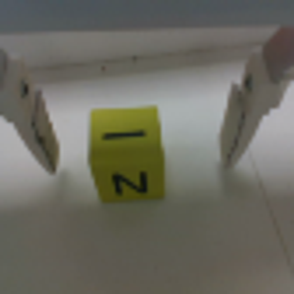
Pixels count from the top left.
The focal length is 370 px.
The yellow block lies at roughly 7 inches from the camera.
Along its longest axis, the yellow block measures 2 inches.
